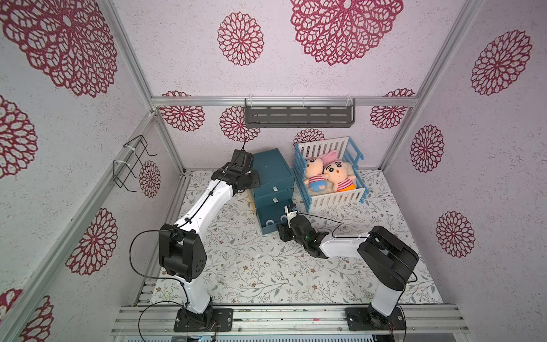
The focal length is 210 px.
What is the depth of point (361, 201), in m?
1.087
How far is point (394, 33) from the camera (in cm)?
77.1
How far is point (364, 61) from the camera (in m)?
0.847
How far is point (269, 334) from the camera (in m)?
0.733
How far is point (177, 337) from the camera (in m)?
0.732
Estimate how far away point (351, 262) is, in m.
0.896
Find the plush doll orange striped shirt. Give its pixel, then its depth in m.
(336, 172), 1.025 m
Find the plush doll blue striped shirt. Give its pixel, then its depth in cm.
(318, 183), 105.6 cm
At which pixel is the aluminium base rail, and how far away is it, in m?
(353, 319), 0.754 m
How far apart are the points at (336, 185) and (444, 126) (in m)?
0.477
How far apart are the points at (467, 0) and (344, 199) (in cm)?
80.9
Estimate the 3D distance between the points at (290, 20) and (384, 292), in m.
0.918
